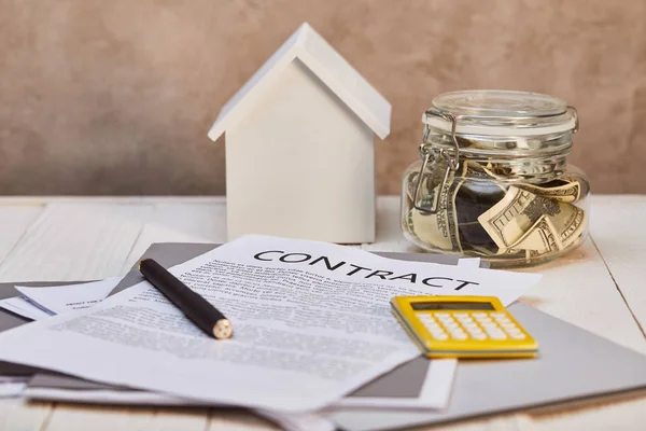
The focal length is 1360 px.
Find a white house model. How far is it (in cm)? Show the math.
Position in the image: (302, 146)
Opposite edges: (297, 236), (308, 25)
Size in the image = √((308 − 297)² + (236 − 25)²) = 211 px
Real size ≈ 16.0 cm
Depth = focal length × real size ÷ size in the image = 1360 × 16.0 ÷ 211 = 103.1 cm
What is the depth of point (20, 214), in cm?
111.7
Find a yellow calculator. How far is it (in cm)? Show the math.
Position in the image: (463, 327)
Opposite edges: (393, 311), (536, 343)
Size in the image = √((536 − 393)² + (343 − 311)²) = 147 px
Real size ≈ 8.4 cm
Depth = focal length × real size ÷ size in the image = 1360 × 8.4 ÷ 147 = 77.7 cm
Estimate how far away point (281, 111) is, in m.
1.018
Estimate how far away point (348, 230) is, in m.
1.036
